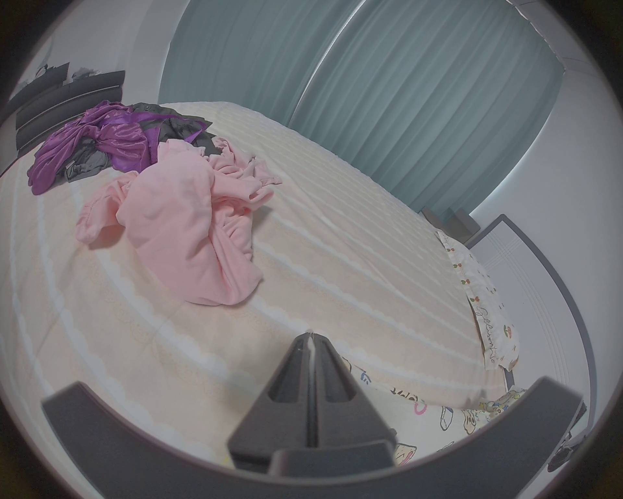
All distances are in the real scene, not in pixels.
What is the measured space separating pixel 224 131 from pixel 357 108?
953 mm

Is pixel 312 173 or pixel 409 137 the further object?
pixel 409 137

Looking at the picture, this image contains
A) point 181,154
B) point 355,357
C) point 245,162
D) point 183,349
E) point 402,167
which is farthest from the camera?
point 402,167

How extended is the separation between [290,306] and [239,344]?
0.241 feet

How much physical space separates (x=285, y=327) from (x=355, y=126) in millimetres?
1300

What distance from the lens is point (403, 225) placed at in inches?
24.95

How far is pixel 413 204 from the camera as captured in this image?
125.3 centimetres

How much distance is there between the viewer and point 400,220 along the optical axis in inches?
25.58

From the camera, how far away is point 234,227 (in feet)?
0.588

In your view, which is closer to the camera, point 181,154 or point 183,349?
point 183,349

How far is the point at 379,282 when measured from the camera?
0.306m

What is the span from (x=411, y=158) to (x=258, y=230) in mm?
1301

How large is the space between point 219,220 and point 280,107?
131.3cm

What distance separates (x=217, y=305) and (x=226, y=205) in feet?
0.378

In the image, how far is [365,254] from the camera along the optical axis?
1.137 ft

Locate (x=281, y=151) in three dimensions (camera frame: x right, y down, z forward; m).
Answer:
(-0.099, -0.339, 0.529)

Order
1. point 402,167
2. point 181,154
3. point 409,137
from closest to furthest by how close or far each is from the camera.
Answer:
point 181,154, point 409,137, point 402,167

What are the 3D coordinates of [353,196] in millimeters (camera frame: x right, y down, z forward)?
(146, -181, 547)

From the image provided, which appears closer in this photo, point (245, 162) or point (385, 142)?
point (245, 162)

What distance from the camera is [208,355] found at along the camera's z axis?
122mm

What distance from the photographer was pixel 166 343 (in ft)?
0.358

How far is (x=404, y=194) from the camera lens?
1.216 m

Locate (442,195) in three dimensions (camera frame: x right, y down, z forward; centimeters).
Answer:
(109.9, -44.8, 113.7)
